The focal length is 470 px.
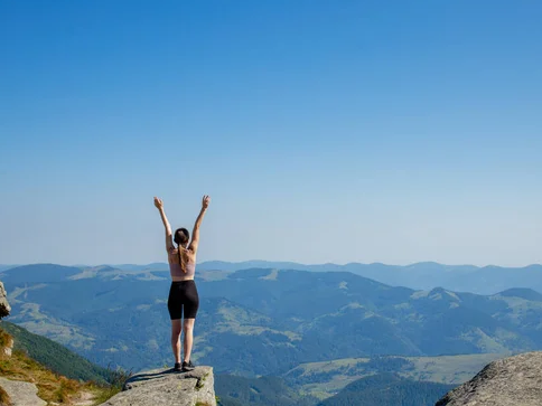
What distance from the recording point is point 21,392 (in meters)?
16.3

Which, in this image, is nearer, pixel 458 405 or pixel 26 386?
pixel 458 405

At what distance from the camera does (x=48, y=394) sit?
1699 cm

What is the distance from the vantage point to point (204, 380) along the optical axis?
1379 cm

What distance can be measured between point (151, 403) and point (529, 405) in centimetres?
911

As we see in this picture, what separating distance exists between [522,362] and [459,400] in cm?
267

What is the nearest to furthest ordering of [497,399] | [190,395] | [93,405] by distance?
[497,399]
[190,395]
[93,405]

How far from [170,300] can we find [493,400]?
903cm

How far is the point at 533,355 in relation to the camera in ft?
43.4

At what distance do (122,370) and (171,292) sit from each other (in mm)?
10457

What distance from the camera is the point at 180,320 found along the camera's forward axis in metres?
14.3

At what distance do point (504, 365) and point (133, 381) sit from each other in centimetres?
1096

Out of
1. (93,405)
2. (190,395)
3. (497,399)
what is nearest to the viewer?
(497,399)

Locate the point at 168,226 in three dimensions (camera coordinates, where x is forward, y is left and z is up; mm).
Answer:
(14538, 3180, -738)

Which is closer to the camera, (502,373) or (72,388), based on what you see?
(502,373)

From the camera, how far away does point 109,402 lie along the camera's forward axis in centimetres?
1284

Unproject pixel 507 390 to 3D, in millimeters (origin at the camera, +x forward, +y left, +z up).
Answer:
(10801, -5572, -4431)

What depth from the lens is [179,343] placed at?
14.7m

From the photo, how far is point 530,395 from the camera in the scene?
1035 centimetres

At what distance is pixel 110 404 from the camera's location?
41.5ft

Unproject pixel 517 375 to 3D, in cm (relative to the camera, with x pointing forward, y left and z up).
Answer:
(1168, -628, -439)

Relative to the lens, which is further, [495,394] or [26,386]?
[26,386]

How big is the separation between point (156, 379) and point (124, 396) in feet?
4.41
